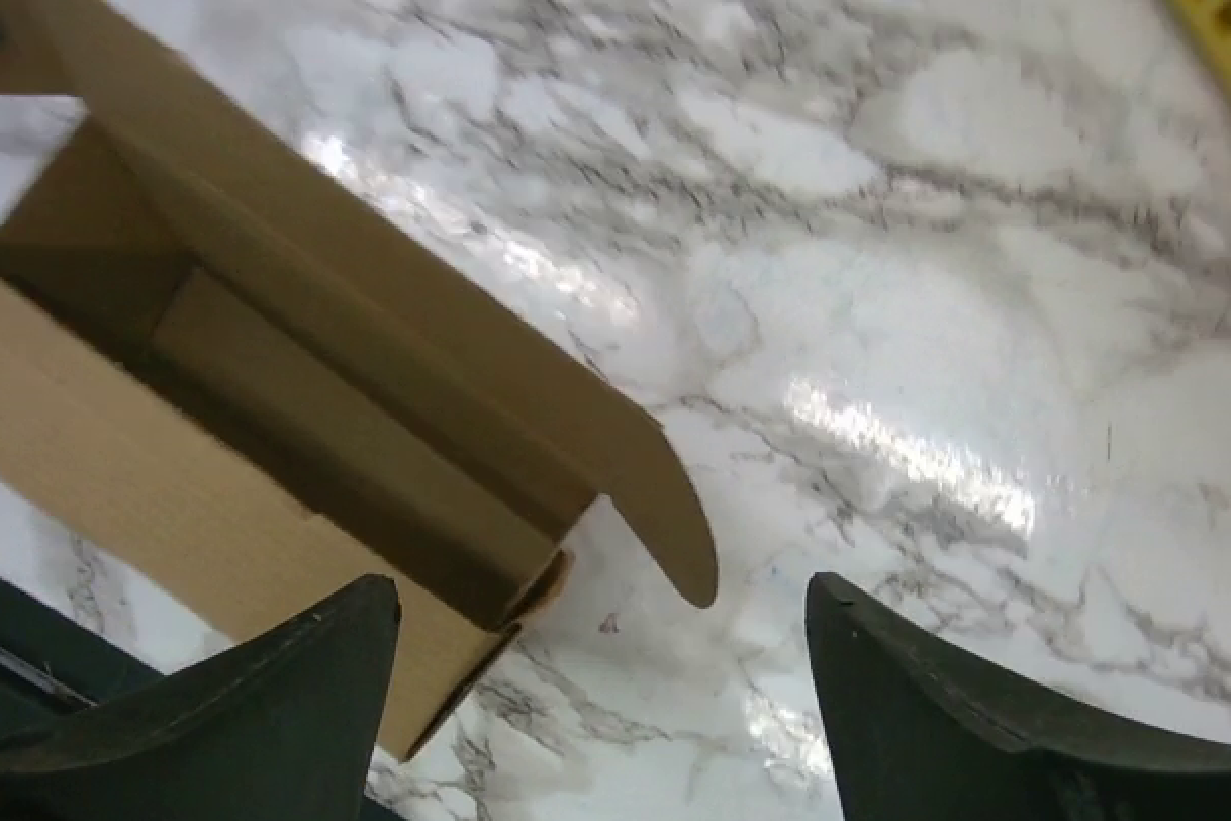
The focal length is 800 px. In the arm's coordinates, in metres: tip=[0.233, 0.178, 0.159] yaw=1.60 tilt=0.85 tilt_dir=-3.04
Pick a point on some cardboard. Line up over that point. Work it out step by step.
Cardboard: pixel (267, 401)
Where the gripper would land: (647, 530)
Error right in the picture ≈ -0.139 m
Error up in the picture ≈ 0.050 m
Picture right, in the arm's axes = (cos(yaw), sin(yaw)) = (cos(1.60), sin(1.60)) = (-0.029, 1.000)
Picture up, in the arm's axes = (-sin(yaw), cos(yaw)) = (-1.000, -0.029)
Move = error right * picture right + error up * picture up = -0.139 * (-0.029, 1.000) + 0.050 * (-1.000, -0.029) = (-0.046, -0.140) m
Target = tip + move = (0.233, 0.178) + (-0.046, -0.140) = (0.187, 0.038) m
Length of the move = sqrt((-0.046)^2 + (-0.140)^2) = 0.147 m
Lined up before the move (within 0.02 m)? 0.147 >= 0.02, so no
